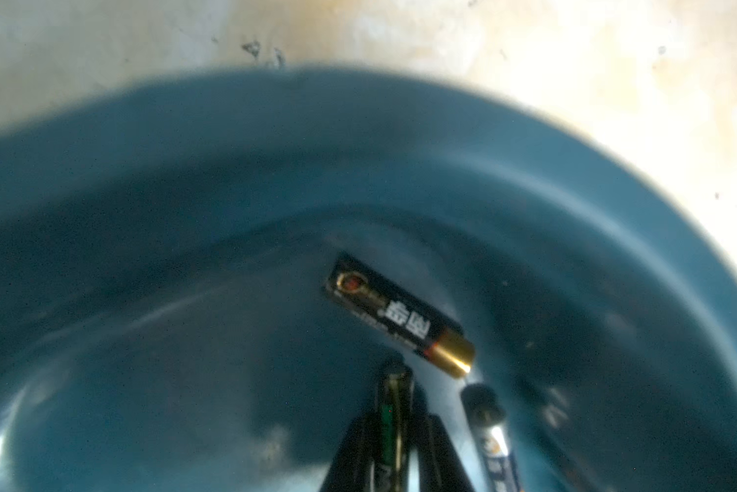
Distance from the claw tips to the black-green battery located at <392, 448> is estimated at 0.009 m.
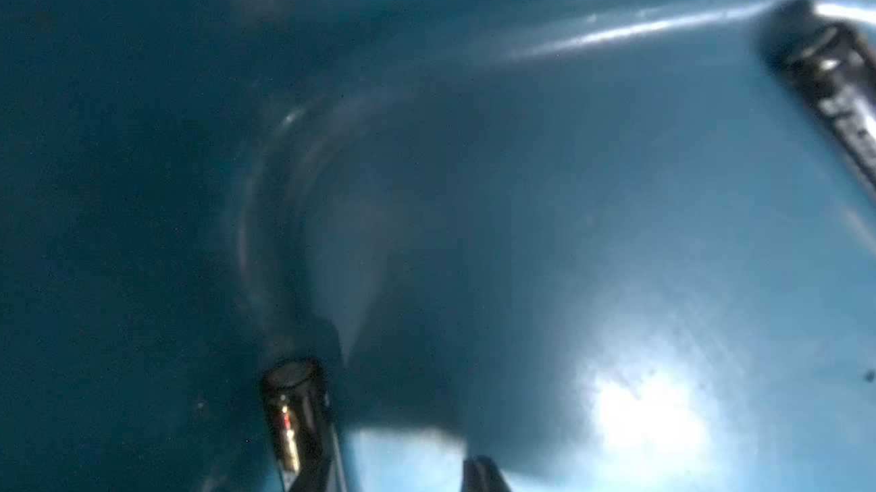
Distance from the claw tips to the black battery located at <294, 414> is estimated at 0.028 m.
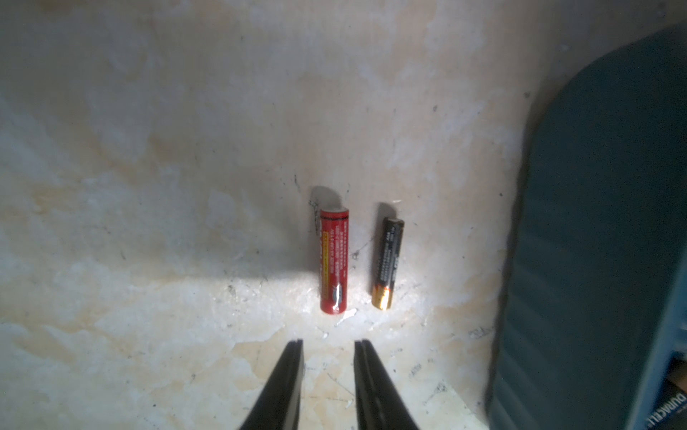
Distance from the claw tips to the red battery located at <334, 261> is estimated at 0.034 m.
